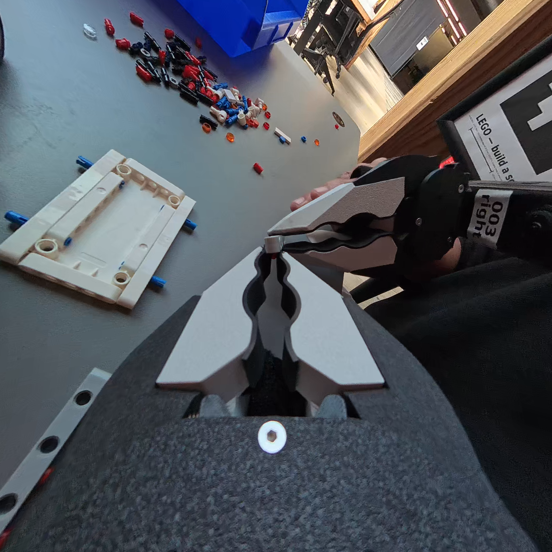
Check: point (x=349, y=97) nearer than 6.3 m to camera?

yes

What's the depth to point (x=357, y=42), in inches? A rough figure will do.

Close to 93 in.

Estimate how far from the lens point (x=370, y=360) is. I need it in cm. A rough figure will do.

It's about 7 cm away.

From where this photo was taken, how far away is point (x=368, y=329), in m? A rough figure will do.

Maybe 0.08 m.

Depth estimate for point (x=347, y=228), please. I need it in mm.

I'd say 193 mm.

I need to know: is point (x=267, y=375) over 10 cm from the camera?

yes

